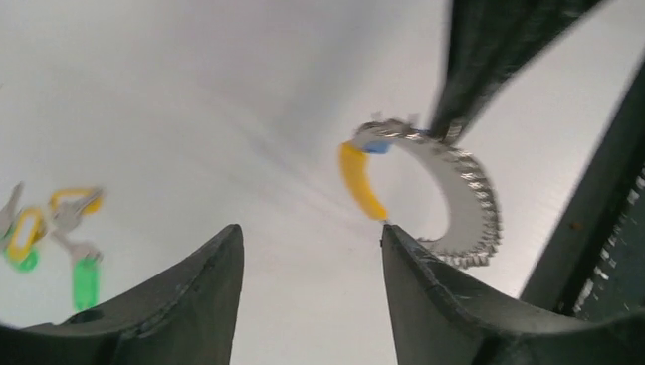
Input: distance from camera to the point at <67, 273>?
Output: 386 millimeters
Input: i need the depth for the point at <178, 69>
Output: 410 millimeters
Input: How far is the point at <554, 18> from me, looking through this camera?
Output: 152 millimeters
Input: I'd like the distance from the camera to the point at <107, 38>.
Output: 424 millimeters
Input: What's the camera's distance to the point at <559, 19>?
Output: 152 millimeters
Input: From the camera, how far is the point at <290, 226>?
Output: 373 millimeters
Input: distance from camera to the point at <493, 141>?
Output: 367 millimeters
